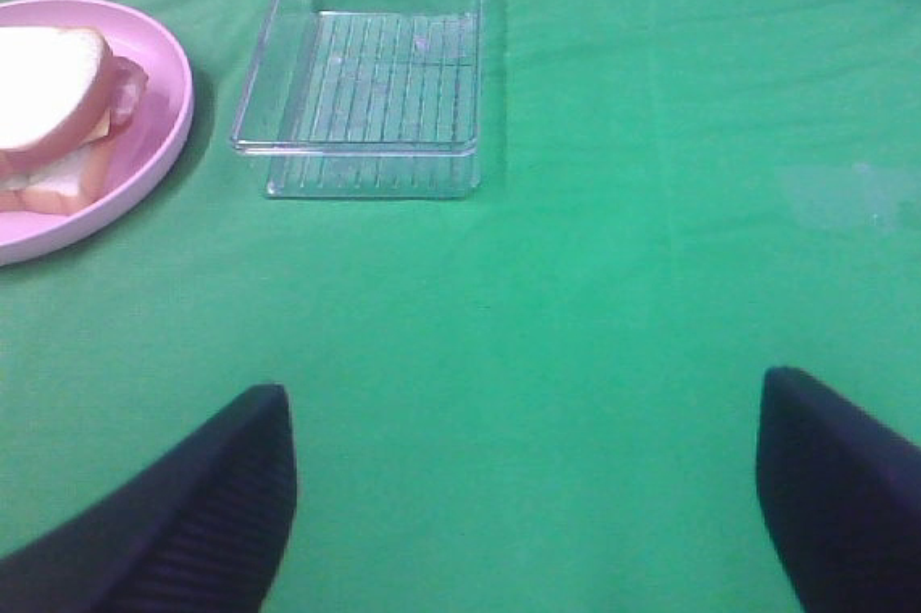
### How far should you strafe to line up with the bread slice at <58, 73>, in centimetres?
Left by 24.0 cm.

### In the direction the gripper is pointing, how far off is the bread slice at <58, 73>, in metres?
0.343 m.

